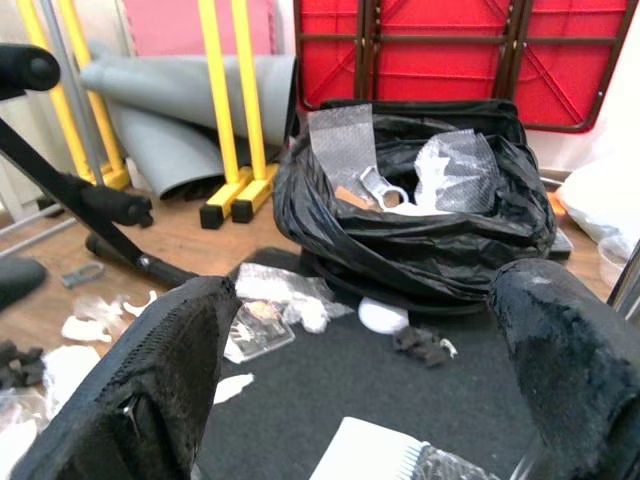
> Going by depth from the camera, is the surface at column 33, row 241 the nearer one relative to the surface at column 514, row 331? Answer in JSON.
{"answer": false}
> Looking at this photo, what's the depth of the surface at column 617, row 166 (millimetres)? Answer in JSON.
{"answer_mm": 942}
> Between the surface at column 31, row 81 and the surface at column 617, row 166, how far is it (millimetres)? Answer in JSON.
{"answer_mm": 1145}
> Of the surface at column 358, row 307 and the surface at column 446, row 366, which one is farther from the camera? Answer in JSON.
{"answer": "surface at column 358, row 307"}
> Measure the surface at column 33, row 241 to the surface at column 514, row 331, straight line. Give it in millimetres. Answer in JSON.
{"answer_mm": 1061}
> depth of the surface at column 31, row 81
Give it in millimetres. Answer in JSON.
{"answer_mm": 530}
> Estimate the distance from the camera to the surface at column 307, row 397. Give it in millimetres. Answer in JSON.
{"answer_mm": 615}
